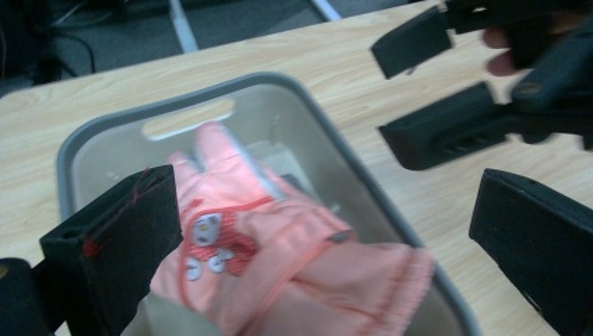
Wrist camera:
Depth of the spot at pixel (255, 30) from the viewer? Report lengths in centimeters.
Estimated at 149.2 centimeters.
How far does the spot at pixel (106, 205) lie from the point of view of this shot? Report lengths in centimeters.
I'd say 6.5 centimeters.
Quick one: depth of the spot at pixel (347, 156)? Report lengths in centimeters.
Estimated at 23.0 centimeters.
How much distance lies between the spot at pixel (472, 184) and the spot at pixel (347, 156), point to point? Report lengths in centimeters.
Around 18.1 centimeters, point to point.
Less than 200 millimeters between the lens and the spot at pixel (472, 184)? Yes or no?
No.
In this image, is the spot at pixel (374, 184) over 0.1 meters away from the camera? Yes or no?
Yes.
